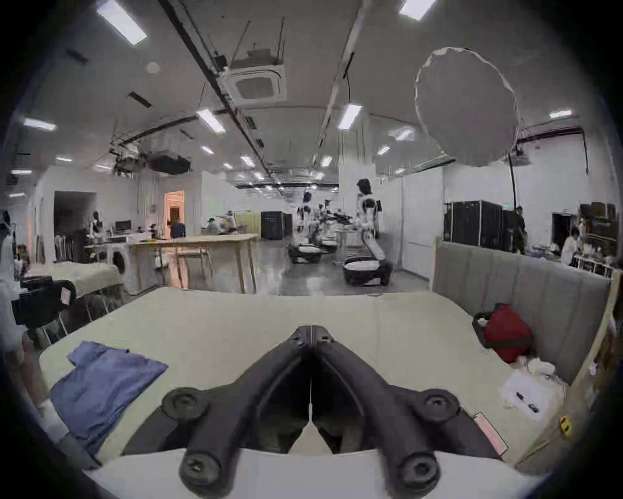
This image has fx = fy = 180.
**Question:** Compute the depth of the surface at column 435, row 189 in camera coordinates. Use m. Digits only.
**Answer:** 2.254

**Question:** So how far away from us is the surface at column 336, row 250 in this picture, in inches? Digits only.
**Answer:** 197.4

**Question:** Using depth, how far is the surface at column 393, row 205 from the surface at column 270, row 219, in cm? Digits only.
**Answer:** 588.2

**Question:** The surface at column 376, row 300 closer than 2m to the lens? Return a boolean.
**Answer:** True

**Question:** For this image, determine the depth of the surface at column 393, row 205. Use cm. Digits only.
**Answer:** 339.1

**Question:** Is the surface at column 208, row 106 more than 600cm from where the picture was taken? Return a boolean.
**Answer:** False

